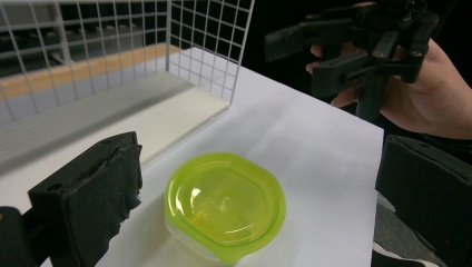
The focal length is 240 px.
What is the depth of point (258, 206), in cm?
21.8
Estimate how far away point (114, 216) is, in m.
0.07
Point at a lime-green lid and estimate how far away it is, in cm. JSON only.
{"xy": [225, 199], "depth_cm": 22.0}
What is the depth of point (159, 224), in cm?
24.0
